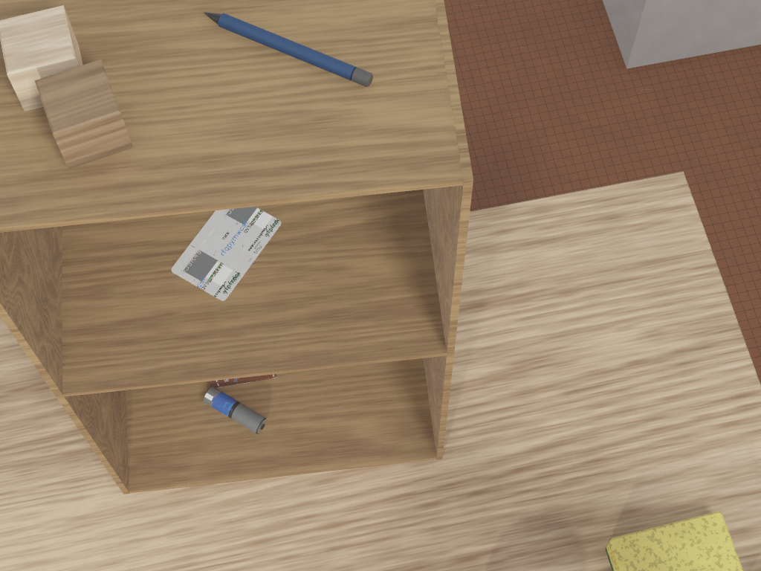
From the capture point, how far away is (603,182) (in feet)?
7.282

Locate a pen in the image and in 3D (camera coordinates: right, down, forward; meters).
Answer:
(292, 48), at (-0.055, -0.148, 0.783)

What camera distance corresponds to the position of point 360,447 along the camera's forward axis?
48.95 inches

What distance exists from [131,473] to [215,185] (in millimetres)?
561

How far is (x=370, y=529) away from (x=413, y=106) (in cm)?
56.1

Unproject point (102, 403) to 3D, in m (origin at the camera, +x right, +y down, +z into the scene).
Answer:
(-0.253, 0.107, 1.143)

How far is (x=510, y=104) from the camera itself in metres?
2.292

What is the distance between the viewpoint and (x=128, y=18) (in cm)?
80.5

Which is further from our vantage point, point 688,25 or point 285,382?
point 688,25

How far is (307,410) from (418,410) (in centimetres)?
11.2

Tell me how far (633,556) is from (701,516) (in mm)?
78

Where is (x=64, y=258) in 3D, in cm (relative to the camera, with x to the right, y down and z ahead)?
(-26.1, -2.2, 103.4)

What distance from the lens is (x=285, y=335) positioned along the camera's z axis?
3.288ft

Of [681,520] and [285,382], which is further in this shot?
[285,382]

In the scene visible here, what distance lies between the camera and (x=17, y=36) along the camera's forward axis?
2.458ft

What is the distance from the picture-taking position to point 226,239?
40.91 inches

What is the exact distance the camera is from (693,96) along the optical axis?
2.296 meters

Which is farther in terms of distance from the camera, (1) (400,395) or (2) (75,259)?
(1) (400,395)

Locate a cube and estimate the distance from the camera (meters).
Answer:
(37,50), 0.745 meters
